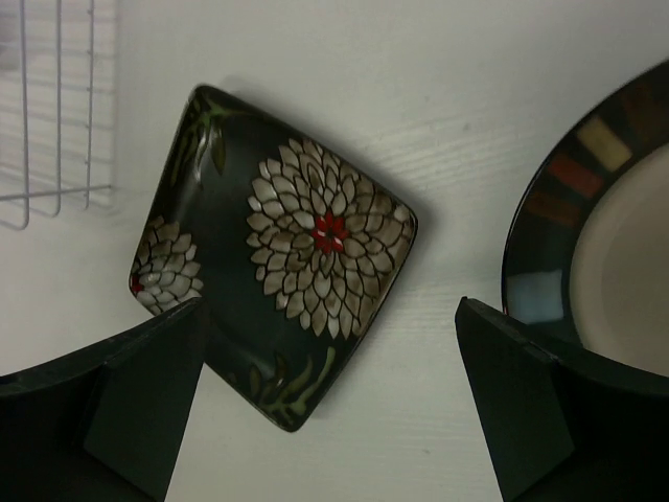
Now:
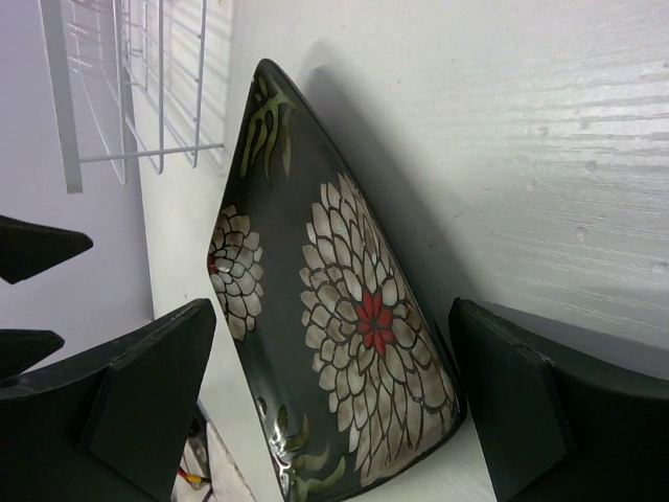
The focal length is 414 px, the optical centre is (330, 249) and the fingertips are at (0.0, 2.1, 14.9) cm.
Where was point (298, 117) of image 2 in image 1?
[232, 122]
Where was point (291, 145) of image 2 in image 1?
[224, 146]
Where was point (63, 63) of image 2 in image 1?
out of view
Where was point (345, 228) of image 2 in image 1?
[289, 183]
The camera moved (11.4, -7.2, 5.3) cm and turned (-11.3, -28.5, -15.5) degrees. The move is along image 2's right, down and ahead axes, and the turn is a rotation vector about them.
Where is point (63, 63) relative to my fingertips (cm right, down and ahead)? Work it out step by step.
In image 1: out of view, so can't triangulate
Estimated depth ≈ 24.3 cm
Right of the camera ≈ -16.0 cm
Down from the camera ≈ -11.1 cm
From the fingertips = (right, down, depth) − fingertips = (-16.0, -11.1, 24.3) − (0.0, 2.1, 14.9) = (-16.0, -13.2, 9.4) cm
Is that point where the fingertips would close? no
